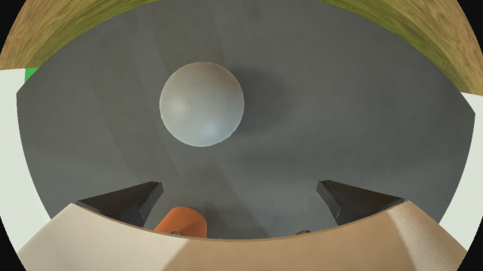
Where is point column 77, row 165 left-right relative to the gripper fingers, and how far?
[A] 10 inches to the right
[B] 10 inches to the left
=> [B] 10 inches to the left
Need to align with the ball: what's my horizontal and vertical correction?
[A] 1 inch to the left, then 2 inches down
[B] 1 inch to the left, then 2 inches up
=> [B] 1 inch to the left, then 2 inches up
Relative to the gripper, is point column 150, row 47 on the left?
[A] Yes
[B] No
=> [A] Yes
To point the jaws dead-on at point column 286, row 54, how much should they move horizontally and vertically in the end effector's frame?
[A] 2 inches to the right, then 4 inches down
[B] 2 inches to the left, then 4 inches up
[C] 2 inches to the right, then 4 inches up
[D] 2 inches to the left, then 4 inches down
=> [C] 2 inches to the right, then 4 inches up
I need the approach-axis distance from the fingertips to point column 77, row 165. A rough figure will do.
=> 2 inches
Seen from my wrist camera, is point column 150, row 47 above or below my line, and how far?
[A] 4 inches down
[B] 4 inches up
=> [B] 4 inches up
